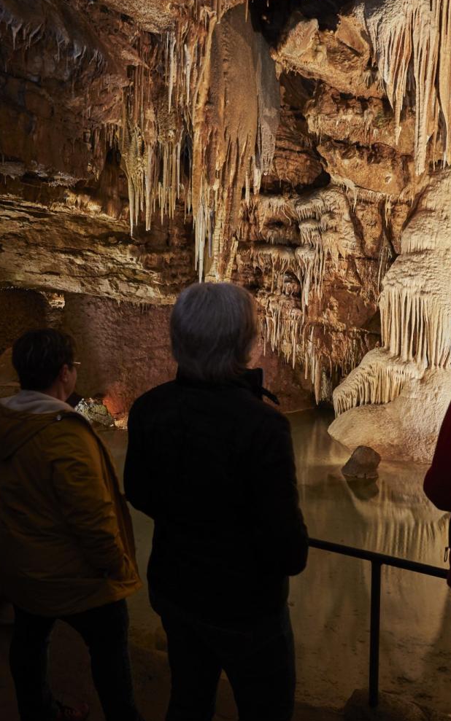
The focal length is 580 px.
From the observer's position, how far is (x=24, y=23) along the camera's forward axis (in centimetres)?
495

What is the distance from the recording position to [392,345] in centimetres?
822

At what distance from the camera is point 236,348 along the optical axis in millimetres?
1175

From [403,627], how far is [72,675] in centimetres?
249

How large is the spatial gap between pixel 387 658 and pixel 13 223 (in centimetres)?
769

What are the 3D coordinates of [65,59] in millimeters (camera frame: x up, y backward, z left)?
(2859, -5488, 1519)

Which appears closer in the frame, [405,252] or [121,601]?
[121,601]

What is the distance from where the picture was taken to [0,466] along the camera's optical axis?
1516 mm

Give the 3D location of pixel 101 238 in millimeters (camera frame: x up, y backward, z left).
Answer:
(2011, -9475, 2028)

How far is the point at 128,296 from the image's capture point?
407 inches

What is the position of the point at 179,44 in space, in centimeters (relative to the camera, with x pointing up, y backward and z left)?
(346, -632, 50)

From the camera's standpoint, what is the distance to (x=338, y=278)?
9505 mm

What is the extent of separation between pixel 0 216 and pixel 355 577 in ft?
22.8

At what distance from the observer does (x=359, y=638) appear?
3.64 meters

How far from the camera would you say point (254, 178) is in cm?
845

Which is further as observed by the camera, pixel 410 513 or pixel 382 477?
pixel 382 477

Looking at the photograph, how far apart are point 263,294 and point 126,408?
335cm

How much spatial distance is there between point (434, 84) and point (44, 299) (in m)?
6.88

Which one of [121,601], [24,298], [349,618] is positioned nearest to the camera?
[121,601]

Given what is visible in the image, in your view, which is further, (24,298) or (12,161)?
(24,298)

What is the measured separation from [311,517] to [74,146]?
16.5ft

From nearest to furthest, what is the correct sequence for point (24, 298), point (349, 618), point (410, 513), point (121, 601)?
point (121, 601)
point (349, 618)
point (410, 513)
point (24, 298)

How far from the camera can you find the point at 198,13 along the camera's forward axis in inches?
233
